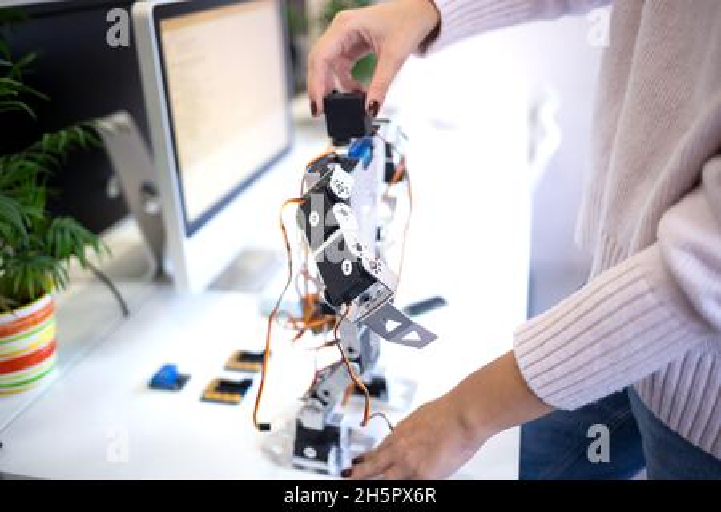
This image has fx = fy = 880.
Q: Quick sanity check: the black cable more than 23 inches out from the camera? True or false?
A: True.
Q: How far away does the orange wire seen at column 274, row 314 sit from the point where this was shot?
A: 35.4 inches.
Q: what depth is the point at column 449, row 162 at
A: About 61.5 inches from the camera.
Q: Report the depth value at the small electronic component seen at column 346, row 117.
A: I'd estimate 33.8 inches.
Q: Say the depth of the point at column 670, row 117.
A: The camera is 29.9 inches from the point at column 670, row 117.
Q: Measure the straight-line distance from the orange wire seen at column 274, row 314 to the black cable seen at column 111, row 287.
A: I'd say 14.2 inches.
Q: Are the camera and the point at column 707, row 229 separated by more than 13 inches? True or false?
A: True.
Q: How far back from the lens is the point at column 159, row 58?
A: 38.0 inches or so.
